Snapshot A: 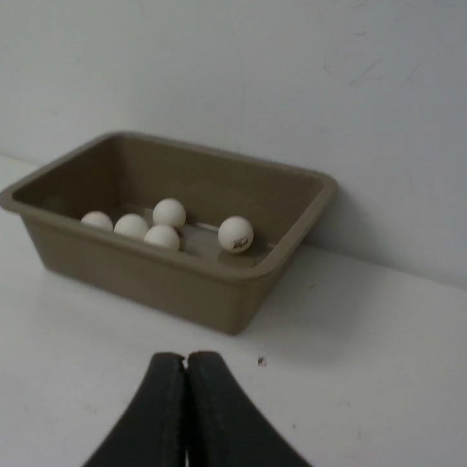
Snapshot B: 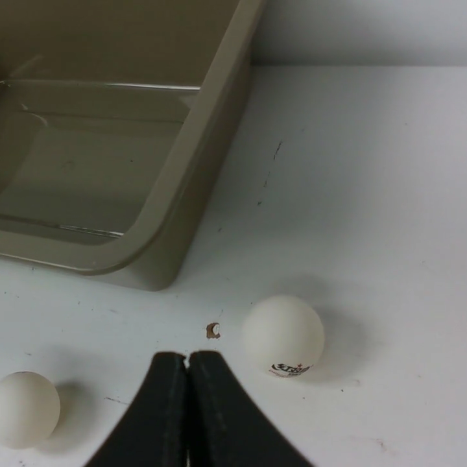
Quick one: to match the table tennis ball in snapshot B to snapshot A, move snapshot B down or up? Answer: Up
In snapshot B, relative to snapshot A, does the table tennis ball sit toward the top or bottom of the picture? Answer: Bottom
